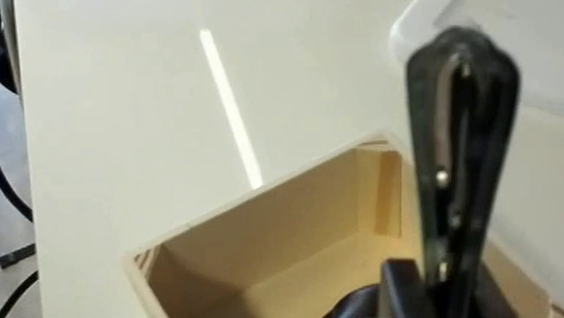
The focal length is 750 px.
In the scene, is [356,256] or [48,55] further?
[48,55]

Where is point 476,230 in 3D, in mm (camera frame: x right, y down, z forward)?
(38, 14, 148)

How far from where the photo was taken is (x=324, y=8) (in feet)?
1.71

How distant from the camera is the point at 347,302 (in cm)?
29.2

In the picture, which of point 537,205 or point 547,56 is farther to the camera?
point 547,56

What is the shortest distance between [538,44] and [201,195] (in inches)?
8.81

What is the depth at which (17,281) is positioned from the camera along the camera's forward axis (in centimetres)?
149.1

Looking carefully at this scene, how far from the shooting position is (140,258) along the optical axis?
305 mm

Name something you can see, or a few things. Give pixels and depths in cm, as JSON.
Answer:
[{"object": "spatula", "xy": [456, 171], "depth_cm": 14.8}]

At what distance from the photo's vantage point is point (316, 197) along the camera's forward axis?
343 mm

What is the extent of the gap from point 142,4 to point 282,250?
0.27 metres

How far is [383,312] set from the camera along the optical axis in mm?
152

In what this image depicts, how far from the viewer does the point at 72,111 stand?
476 mm

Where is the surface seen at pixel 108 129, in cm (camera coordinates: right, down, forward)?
(-10.5, -1.7, 45.9)

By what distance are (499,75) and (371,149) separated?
0.642 ft

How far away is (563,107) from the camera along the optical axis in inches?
16.69

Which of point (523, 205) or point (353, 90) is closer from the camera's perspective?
point (523, 205)

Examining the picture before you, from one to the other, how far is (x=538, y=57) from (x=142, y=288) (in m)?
0.28
